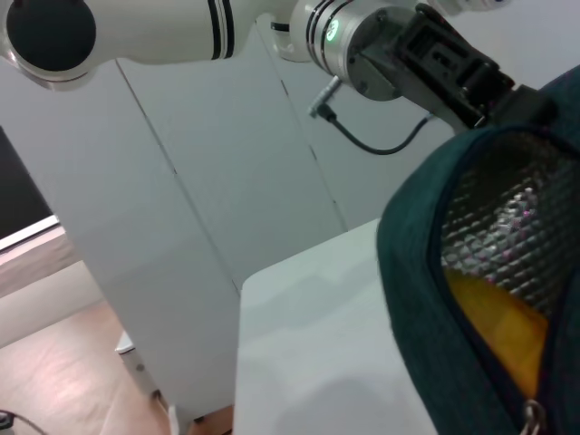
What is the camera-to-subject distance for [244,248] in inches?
60.46

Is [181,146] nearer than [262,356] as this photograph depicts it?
No

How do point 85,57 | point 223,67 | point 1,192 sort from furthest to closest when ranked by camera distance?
point 1,192 > point 223,67 > point 85,57

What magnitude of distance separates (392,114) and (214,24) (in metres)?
1.002

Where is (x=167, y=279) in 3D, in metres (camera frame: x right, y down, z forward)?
(-0.367, 0.172, 1.561)

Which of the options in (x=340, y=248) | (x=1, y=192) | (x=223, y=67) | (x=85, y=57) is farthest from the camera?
(x=1, y=192)

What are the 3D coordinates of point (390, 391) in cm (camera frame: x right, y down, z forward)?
(7.0, 12.8, 40.9)

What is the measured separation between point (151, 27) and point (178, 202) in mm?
1080

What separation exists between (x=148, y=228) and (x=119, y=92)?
0.366 metres

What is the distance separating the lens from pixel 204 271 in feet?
5.113

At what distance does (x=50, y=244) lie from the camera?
410.1cm

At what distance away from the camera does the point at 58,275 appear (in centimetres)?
382.3

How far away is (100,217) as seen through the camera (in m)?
1.490

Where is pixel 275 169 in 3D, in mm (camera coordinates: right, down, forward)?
(-56, -133, 1452)

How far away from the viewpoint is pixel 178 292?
62.12 inches

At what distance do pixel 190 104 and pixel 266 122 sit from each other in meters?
0.196

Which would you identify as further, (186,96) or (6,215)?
(6,215)

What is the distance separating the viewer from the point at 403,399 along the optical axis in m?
0.394

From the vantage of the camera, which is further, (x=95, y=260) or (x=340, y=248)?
(x=95, y=260)

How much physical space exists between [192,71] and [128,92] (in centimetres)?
17.2

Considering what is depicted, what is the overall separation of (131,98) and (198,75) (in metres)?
0.177

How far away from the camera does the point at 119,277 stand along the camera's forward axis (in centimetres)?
155.4

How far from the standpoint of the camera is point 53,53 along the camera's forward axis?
39.8 cm
